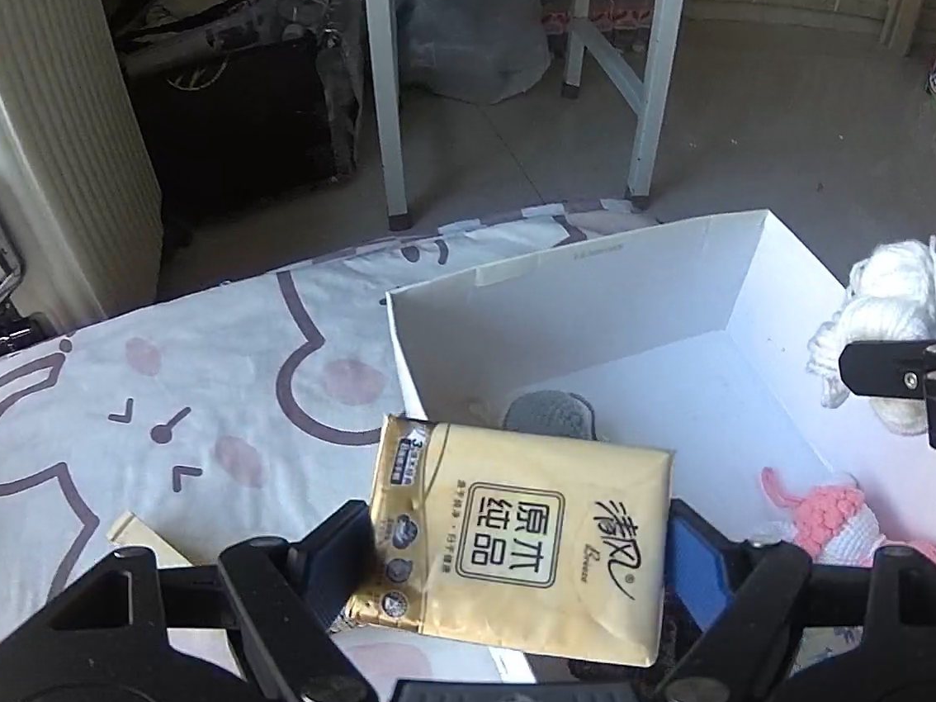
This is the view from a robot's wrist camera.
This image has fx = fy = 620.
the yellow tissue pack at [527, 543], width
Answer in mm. 65 mm
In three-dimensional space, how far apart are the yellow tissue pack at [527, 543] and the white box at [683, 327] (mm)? 355 mm
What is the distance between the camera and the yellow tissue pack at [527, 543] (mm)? 129 mm
